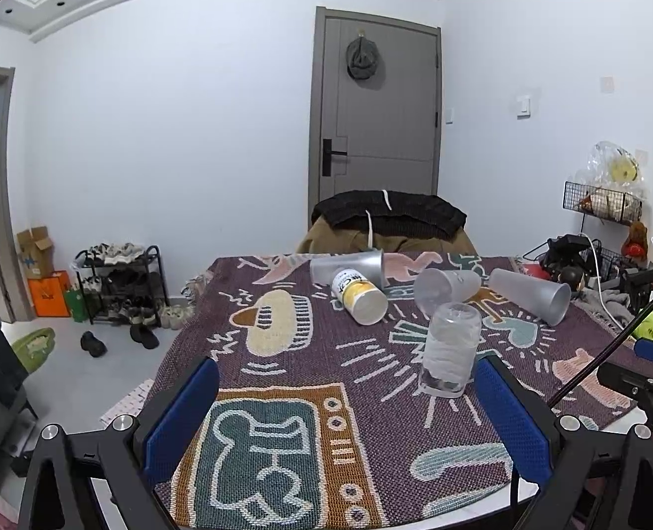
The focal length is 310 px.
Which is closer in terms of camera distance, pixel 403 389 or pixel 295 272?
pixel 403 389

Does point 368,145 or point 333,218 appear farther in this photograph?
point 368,145

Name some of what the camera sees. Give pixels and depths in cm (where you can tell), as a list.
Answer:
- clear ribbed cup (448, 348)
- yellow-labelled cup (359, 295): 47.6 cm
- shoe rack (118, 280): 165.5 cm
- patterned tablecloth (292, 399): 32.4 cm

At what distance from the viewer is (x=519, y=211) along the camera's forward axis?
117.9 centimetres

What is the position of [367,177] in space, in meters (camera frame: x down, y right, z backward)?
(-0.558, 0.256, -1.892)

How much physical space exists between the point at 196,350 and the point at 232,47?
1893 mm

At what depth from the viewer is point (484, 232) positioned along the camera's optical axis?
1.46m

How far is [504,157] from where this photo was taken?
1244mm

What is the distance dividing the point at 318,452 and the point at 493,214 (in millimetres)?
1484

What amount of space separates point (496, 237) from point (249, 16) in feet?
6.55

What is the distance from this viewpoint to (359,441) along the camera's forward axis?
10.59 inches

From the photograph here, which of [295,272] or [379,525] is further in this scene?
[295,272]

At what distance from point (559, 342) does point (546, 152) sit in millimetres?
967

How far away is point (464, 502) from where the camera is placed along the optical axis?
0.19 metres

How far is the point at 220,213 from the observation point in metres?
1.84

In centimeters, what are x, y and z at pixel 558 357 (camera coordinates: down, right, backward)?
(14.6, 36.3, -36.3)

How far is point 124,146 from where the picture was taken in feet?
5.17

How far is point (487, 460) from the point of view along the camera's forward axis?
0.23m
